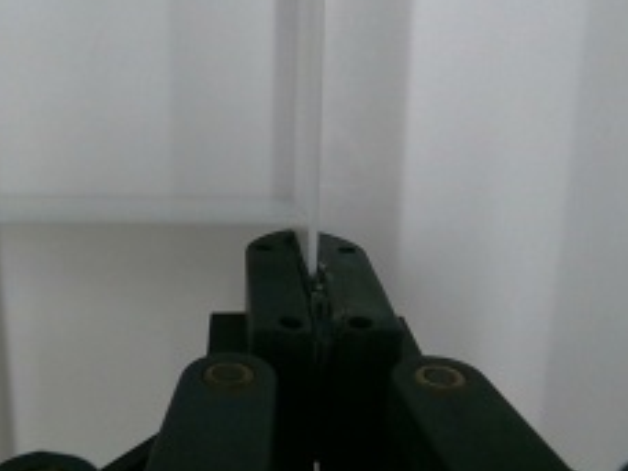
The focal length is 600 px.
distance camera to the spot at column 183, row 254: 0.162 m
viewer distance to the spot at column 601, row 210: 0.167 m
measured depth of the spot at column 499, row 345: 0.171 m
